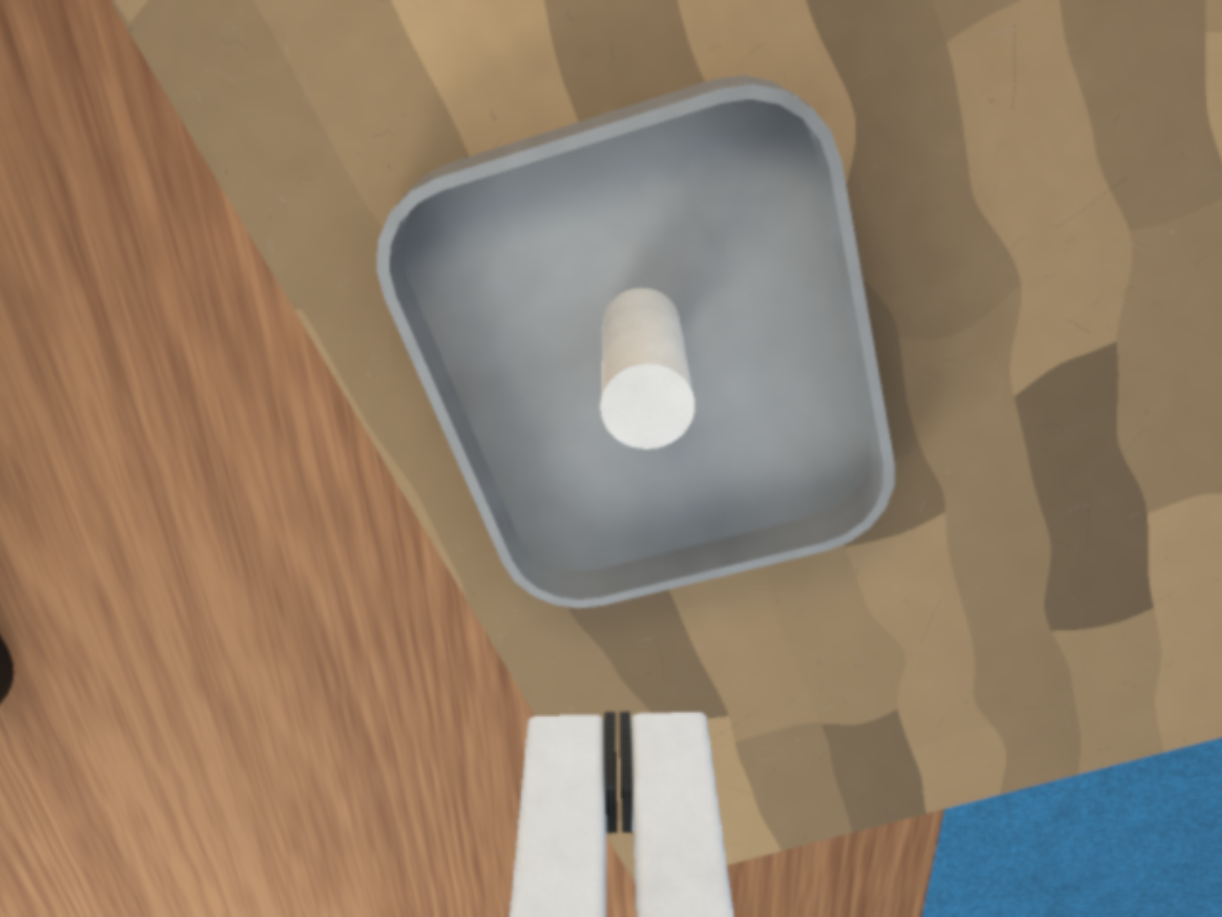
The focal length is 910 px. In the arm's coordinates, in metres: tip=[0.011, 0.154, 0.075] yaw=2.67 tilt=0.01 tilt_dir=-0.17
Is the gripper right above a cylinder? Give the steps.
Cylinder: at (644, 371)
Spot straight below the gripper: (615, 382)
Error right in the image ≈ 0.009 m
Error up in the image ≈ 0.004 m
Image right, in the arm's axes = (cos(yaw), sin(yaw)) = (cos(2.67), sin(2.67)) = (-0.891, 0.454)
Image up, in the arm's axes = (-sin(yaw), cos(yaw)) = (-0.454, -0.891)
Move = error right × image right + error up × image up = 0.009 × (-0.891, 0.454) + 0.004 × (-0.454, -0.891) = (-0.010, 0.001) m
Goal = tip + move = (0.011, 0.154) + (-0.010, 0.001) = (0.001, 0.155) m
Length of the move = √((-0.010)² + 0.001²) = 0.010 m
Lined up (within 0.02 m)? 0.010 < 0.02, so yes
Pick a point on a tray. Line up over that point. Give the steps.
Tray: at (739, 297)
Spot straight below the gripper: (615, 382)
Error right in the image ≈ 0.048 m
Error up in the image ≈ 0.002 m
Image right, in the arm's axes = (cos(yaw), sin(yaw)) = (cos(2.67), sin(2.67)) = (-0.891, 0.454)
Image up, in the arm's axes = (-sin(yaw), cos(yaw)) = (-0.454, -0.891)
Move = error right × image right + error up × image up = 0.048 × (-0.891, 0.454) + 0.002 × (-0.454, -0.891) = (-0.044, 0.020) m
Goal = tip + move = (0.011, 0.154) + (-0.044, 0.020) = (-0.033, 0.174) m
Length of the move = √((-0.044)² + 0.020²) = 0.048 m
Lined up to begin with (within 0.02 m)? 0.048 ≥ 0.02, so no
